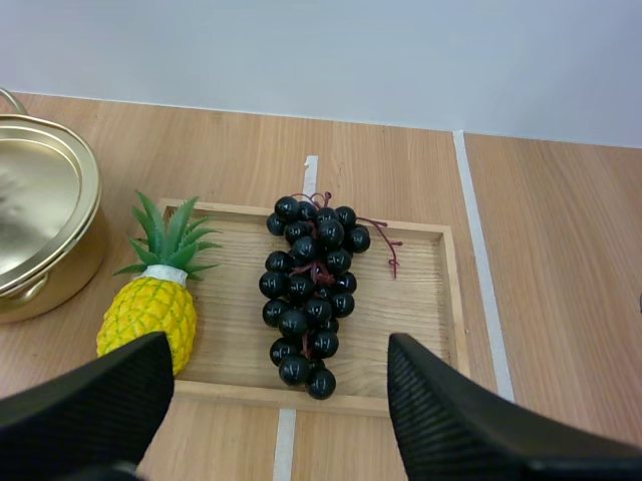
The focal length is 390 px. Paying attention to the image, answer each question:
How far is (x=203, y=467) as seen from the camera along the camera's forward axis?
0.26m

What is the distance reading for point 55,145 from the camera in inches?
12.10

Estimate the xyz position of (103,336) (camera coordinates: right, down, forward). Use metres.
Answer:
(-0.139, 0.058, 0.242)

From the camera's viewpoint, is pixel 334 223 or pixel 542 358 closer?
pixel 334 223

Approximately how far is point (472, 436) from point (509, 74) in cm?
41.1

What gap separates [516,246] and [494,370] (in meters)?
0.13

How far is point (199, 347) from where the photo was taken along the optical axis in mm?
294

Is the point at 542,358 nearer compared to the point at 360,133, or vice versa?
the point at 542,358

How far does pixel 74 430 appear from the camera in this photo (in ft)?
0.24

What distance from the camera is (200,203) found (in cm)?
34.5

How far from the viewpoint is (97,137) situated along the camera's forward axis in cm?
41.0

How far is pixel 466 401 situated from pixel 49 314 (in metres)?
0.34

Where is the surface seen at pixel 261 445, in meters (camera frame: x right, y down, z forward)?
(-0.045, 0.140, 0.269)

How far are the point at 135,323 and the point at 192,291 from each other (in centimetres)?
7.7

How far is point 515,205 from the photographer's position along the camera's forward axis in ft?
1.29

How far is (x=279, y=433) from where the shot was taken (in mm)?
273

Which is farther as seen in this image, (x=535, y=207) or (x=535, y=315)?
(x=535, y=207)

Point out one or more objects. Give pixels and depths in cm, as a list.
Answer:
- grapes [309,292]: 28.4 cm
- pineapple [149,311]: 24.7 cm
- tray [420,302]: 32.5 cm
